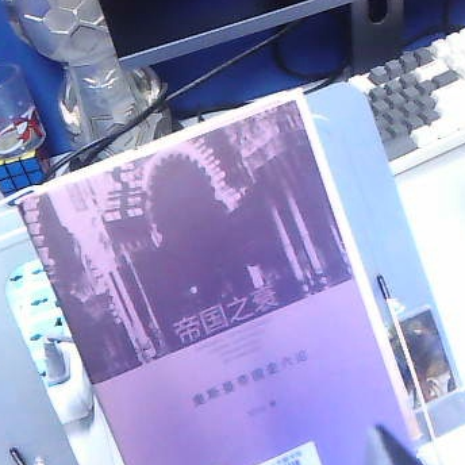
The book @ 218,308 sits 221 millimetres from the gripper's fingertips.
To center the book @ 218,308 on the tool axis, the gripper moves 22 millimetres to the right and 126 millimetres down.
